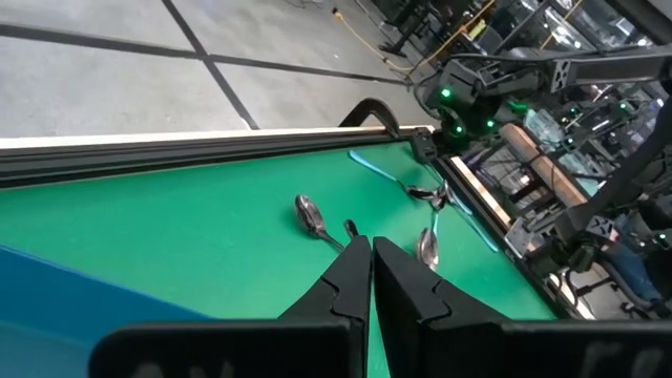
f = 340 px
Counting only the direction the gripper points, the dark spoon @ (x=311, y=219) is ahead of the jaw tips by 25 cm.
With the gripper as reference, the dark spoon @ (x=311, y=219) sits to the left.
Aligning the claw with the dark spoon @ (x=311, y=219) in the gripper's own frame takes 4 cm left and 10 cm down.
